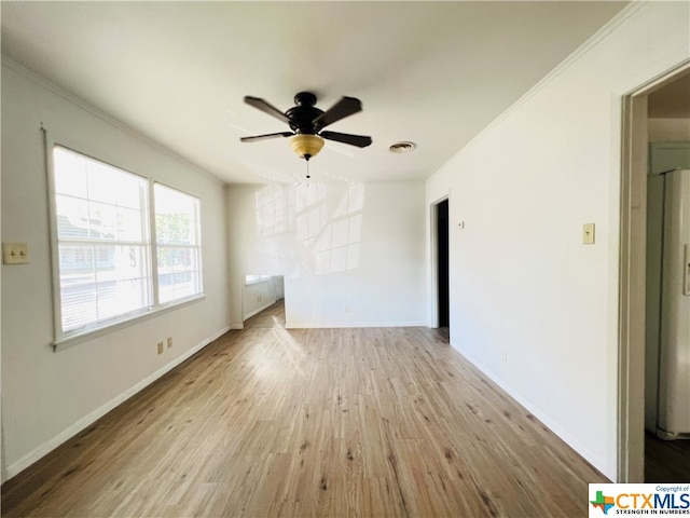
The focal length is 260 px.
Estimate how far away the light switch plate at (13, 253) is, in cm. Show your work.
Edge pixels: (2, 253), (28, 253)
Physical span ≈ 15.8 cm
Span in the image = 28 − 2 = 26 px
Distance from the camera = focal length × physical span / span in the image = 260 × 15.8 / 26 = 158.0 cm
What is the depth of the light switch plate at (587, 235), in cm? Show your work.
Edge pixels: (588, 223), (588, 245)
Physical span ≈ 13.1 cm
Span in the image = 245 − 223 = 22 px
Distance from the camera = focal length × physical span / span in the image = 260 × 13.1 / 22 = 154.8 cm
